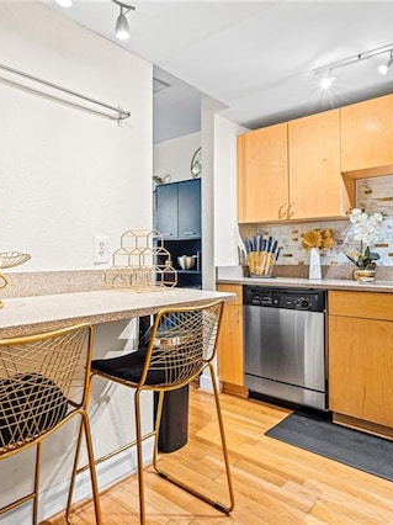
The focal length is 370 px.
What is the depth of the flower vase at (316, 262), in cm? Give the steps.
Endpoints: (315, 247), (315, 280)
True size ≈ 26.8 cm
Apparent size = 280 - 247 = 33 px
Distance = focal length * true size / apparent size = 370 * 26.8 / 33 = 300.5 cm
